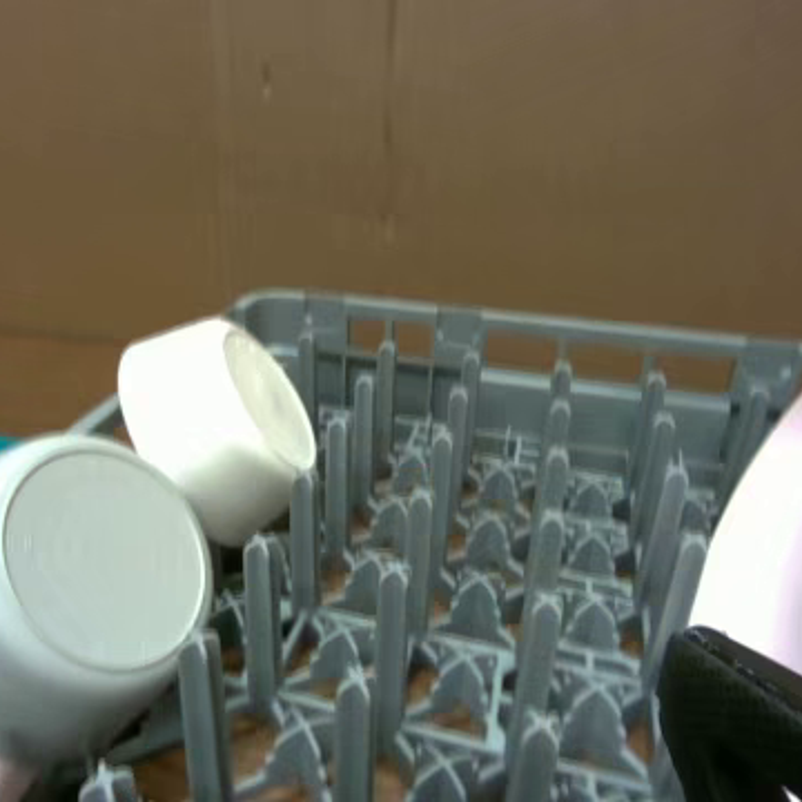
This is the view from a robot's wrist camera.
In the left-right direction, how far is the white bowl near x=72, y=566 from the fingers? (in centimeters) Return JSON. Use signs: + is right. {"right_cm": -8.5}
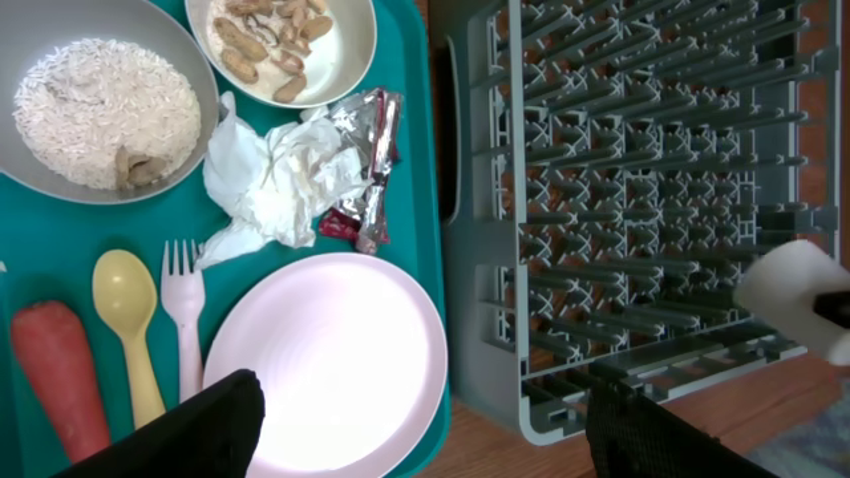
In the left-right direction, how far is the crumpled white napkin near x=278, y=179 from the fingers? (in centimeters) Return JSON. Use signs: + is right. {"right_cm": -10.1}
